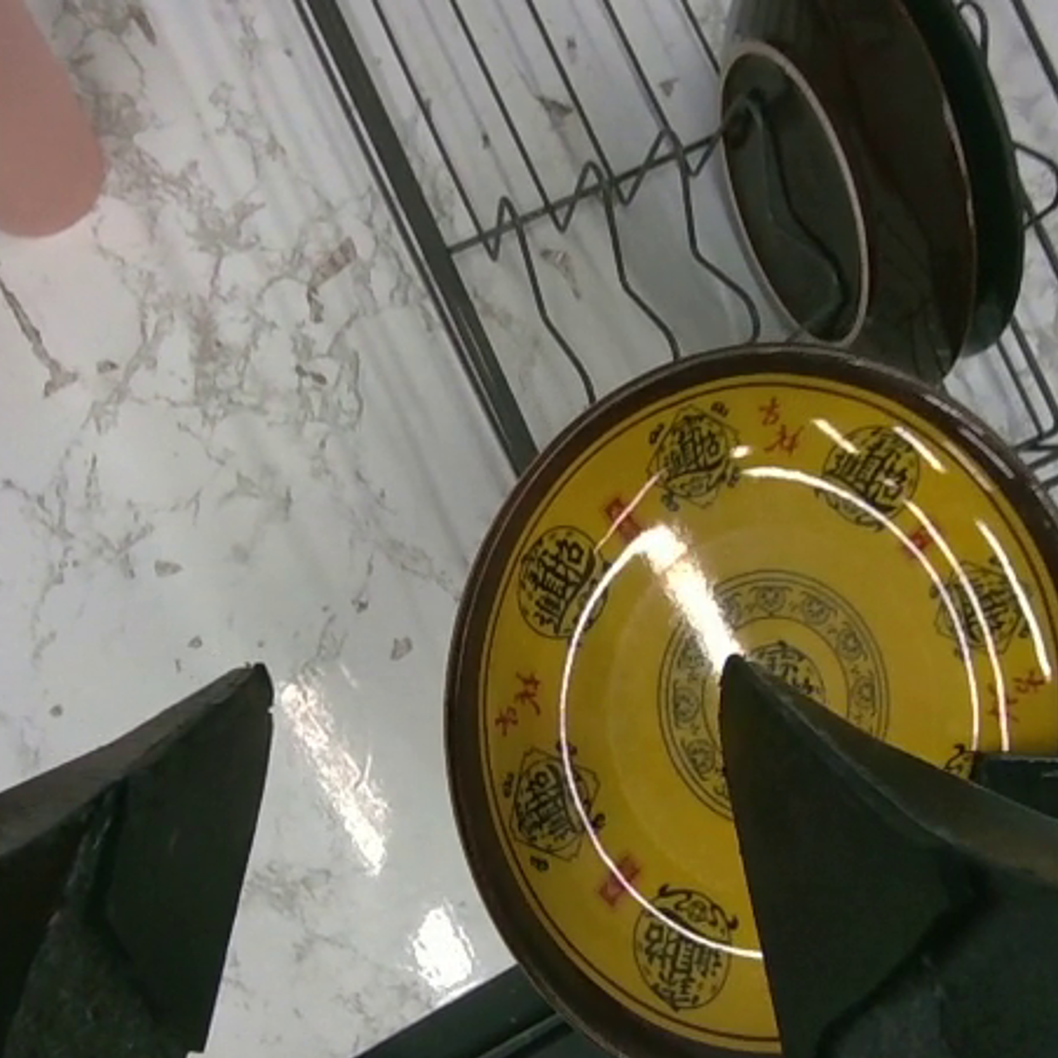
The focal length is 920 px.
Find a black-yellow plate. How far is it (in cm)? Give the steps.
Pixel: (801, 510)
Opposite edges: (510, 944), (987, 430)
Size in pixels = √((987 − 510)² + (944 − 430)²) = 701 px
Real size ≈ 14.4 cm
Depth = focal length × real size ÷ size in pixels = 920 × 14.4 ÷ 701 = 18.9 cm
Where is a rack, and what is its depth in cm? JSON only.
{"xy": [540, 134], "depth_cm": 40.1}
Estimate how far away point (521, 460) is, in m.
0.393
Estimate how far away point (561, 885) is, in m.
0.175
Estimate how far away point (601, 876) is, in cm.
17.9
